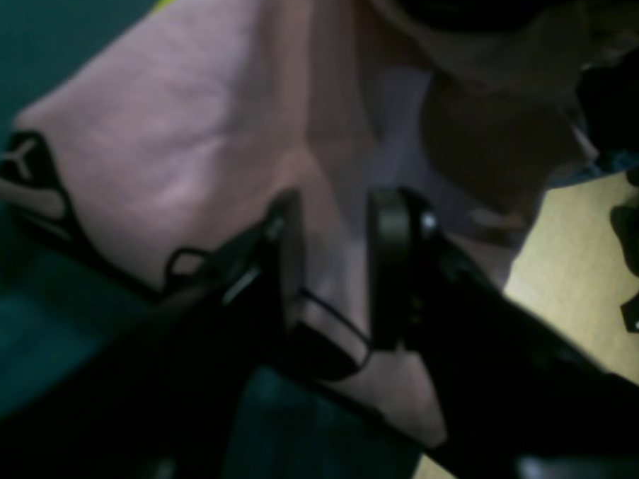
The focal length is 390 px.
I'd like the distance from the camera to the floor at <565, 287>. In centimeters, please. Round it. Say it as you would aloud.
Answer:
one hundred thirty-two centimetres
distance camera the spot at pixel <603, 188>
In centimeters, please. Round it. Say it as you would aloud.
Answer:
one hundred forty-seven centimetres
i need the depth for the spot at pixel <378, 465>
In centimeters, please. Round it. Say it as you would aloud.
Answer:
sixteen centimetres
